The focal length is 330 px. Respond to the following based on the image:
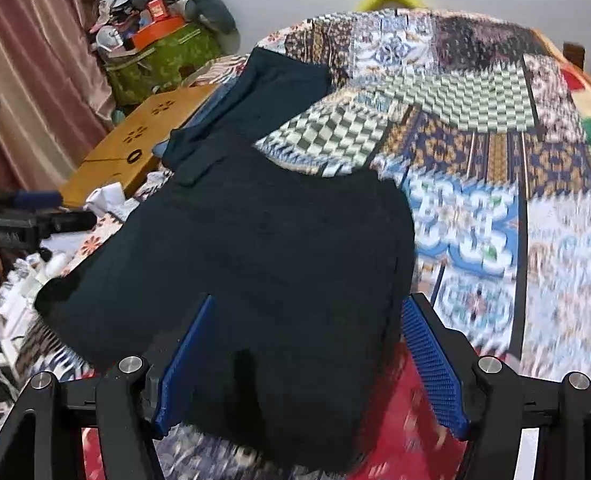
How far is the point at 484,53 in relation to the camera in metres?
0.481

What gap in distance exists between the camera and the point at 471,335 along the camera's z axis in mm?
193

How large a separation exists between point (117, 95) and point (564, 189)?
2092mm

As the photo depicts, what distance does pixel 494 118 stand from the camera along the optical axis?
0.393 m

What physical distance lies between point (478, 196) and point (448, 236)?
7.7 cm

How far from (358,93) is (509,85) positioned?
10.59 inches

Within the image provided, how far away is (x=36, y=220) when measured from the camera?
0.548 ft

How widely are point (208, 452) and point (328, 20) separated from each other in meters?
0.905

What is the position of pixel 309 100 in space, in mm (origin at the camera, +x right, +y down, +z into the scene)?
(24, -257, 572)

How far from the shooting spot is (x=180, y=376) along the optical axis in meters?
0.078

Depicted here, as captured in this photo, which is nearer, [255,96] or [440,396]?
[440,396]

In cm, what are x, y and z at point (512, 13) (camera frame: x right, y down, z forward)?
(95.0, -98.3, 95.6)

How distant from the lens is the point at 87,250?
0.465 m

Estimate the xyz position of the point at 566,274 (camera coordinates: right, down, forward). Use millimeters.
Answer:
(212, 32, 195)

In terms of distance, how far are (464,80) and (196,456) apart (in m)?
0.629

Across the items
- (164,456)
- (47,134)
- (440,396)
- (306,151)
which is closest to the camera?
(440,396)

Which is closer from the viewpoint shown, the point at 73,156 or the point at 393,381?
the point at 393,381

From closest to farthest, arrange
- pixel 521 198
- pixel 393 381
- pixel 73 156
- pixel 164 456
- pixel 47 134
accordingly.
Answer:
1. pixel 164 456
2. pixel 393 381
3. pixel 521 198
4. pixel 47 134
5. pixel 73 156

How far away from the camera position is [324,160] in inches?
14.38

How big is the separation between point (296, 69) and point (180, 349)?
642mm

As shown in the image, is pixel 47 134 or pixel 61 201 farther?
pixel 47 134

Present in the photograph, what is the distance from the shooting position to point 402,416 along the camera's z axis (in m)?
0.156

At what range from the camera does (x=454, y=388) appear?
0.221ft
